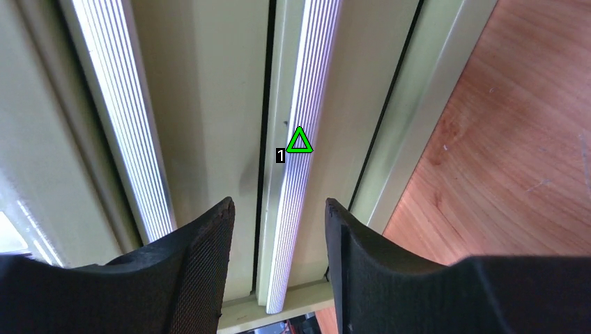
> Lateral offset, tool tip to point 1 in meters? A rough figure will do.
0.01m right
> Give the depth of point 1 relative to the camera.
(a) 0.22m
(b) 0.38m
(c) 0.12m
(c)
